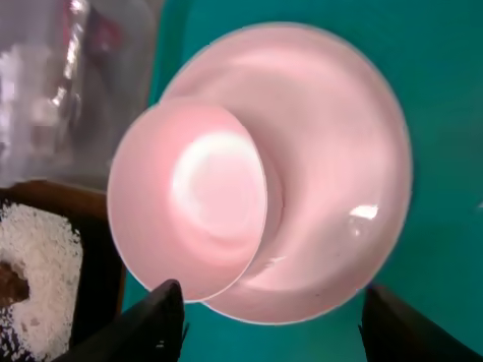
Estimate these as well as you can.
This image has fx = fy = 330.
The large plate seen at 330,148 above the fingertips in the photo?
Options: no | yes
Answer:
yes
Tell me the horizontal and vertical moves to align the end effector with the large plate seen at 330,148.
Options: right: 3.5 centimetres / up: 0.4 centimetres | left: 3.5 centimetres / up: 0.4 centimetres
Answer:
right: 3.5 centimetres / up: 0.4 centimetres
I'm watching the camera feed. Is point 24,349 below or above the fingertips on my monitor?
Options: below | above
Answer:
below
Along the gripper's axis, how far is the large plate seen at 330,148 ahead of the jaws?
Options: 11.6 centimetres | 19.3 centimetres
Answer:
11.6 centimetres
